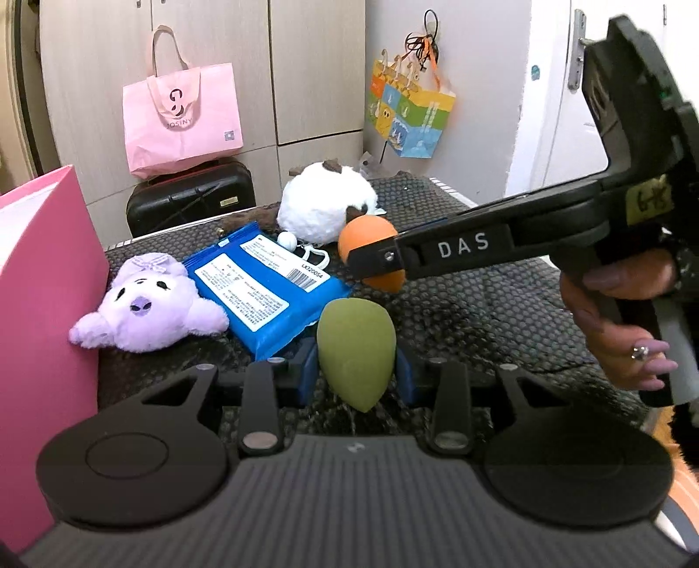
From the lens, the blue wipes pack seen at (262, 290) is about 222 mm away.
The camera's distance to point (439, 438) comes out to 62 mm.
The real-world distance between the white-and-brown round plush seen at (326, 209) and the purple plush seen at (147, 303) is approximately 150 mm.
The estimated depth of point (412, 194) from the camera is 380 mm.
Of the white-and-brown round plush seen at (326, 209) and the purple plush seen at (147, 303), nearest the camera position is the purple plush.
The direct distance between the green egg-shaped sponge seen at (355, 347) and the blue wipes pack seen at (262, 290) works out to 107 mm.
Of point (589, 317) and point (161, 358), the more distant from the viewpoint is point (161, 358).
From the look of it, the green egg-shaped sponge seen at (355, 347) is 139 mm from the camera.
